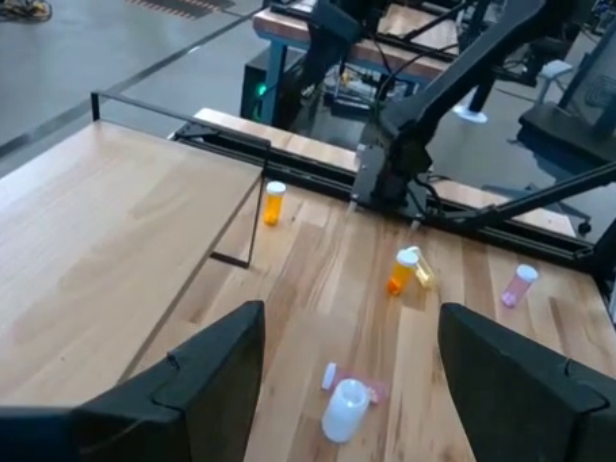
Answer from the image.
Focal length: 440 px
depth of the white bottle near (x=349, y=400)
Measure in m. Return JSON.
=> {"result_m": 0.385}
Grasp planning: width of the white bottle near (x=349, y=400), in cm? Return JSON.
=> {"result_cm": 3.2}
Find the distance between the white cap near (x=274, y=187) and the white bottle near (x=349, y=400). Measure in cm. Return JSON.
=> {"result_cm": 35.1}
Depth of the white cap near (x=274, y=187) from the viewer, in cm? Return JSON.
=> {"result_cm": 64.1}
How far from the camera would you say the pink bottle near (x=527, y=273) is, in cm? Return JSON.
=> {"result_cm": 58.4}
